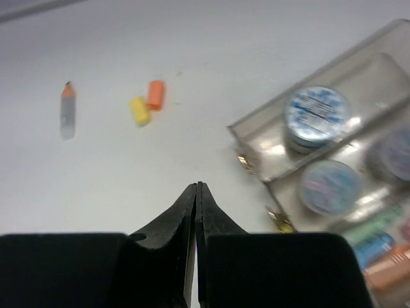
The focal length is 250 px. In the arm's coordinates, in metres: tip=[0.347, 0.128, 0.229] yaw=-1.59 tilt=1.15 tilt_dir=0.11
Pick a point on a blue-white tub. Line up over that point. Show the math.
Blue-white tub: at (314, 115)
Going straight down, the gripper lands at: (244, 207)
Offset right in the image ≈ 0.087 m
Offset up in the image ≈ 0.087 m
Image right, in the arm's axes = (cos(yaw), sin(yaw)) = (cos(-1.59), sin(-1.59)) = (-0.019, -1.000)
Image up, in the arm's axes = (-sin(yaw), cos(yaw)) = (1.000, -0.019)
Move = offset right · image right + offset up · image up = 0.087 · (-0.019, -1.000) + 0.087 · (1.000, -0.019) = (0.085, -0.089) m
New position = tip + move = (0.347, 0.128) + (0.085, -0.089) = (0.432, 0.039) m
Length of the move = √(0.085² + (-0.089)²) = 0.123 m
Lined up already (within 0.02 m)? 0.123 ≥ 0.02, so no
